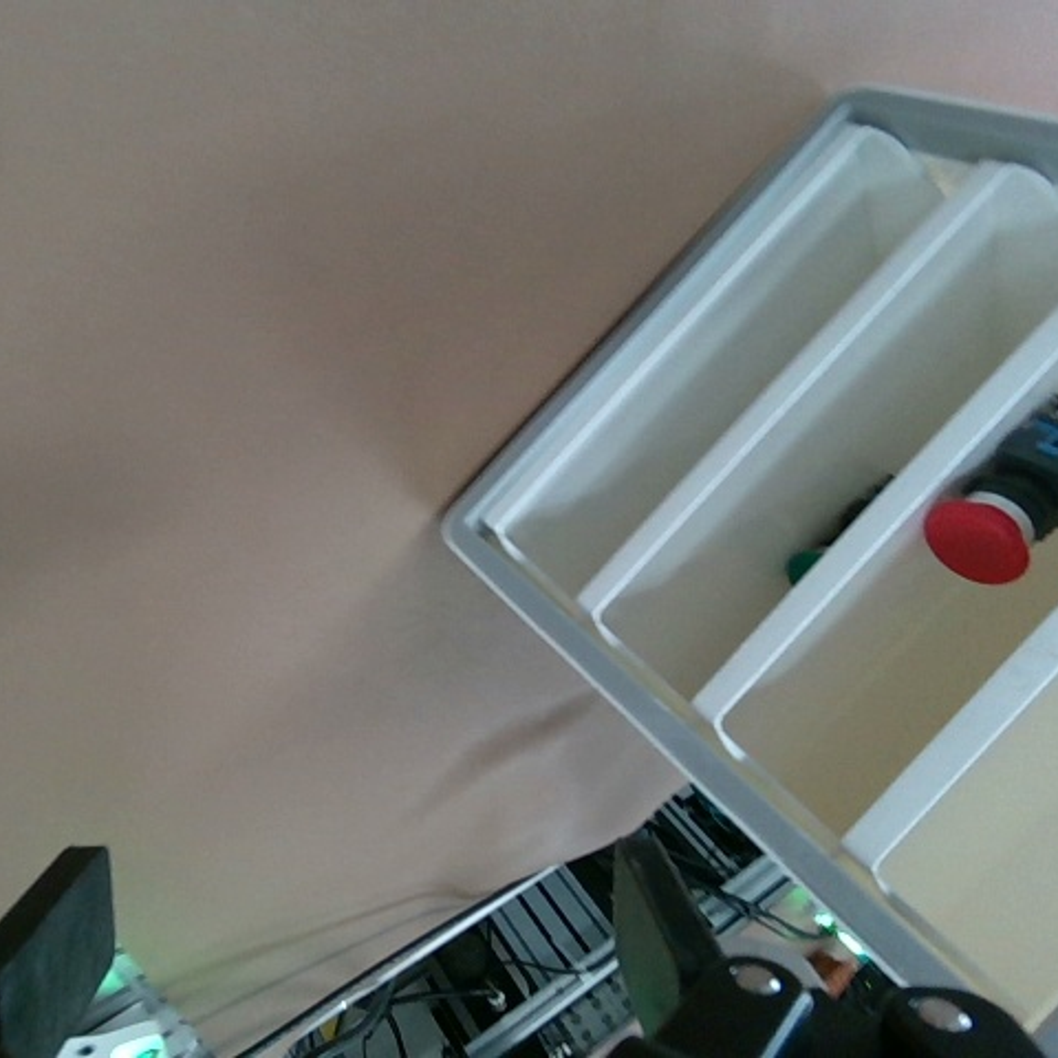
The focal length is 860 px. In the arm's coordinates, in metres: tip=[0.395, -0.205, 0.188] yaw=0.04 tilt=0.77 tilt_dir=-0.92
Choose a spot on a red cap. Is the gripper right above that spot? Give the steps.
Red cap: at (975, 538)
Spot straight below the gripper: (107, 406)
Offset right in the picture: about 0.267 m
Offset up in the picture: about -0.057 m
Picture right, in the arm's axes = (cos(yaw), sin(yaw)) = (cos(0.04), sin(0.04)) = (0.999, 0.040)
Picture up, in the arm's axes = (-sin(yaw), cos(yaw)) = (-0.040, 0.999)
Move = offset right * picture right + offset up * picture up = 0.267 * (0.999, 0.040) + (-0.057) * (-0.040, 0.999) = (0.269, -0.046) m
Target = tip + move = (0.395, -0.205) + (0.269, -0.046) = (0.664, -0.251) m
Length of the move = sqrt(0.269^2 + (-0.046)^2) = 0.273 m
Lined up (within 0.02 m)? 0.273 >= 0.02, so no
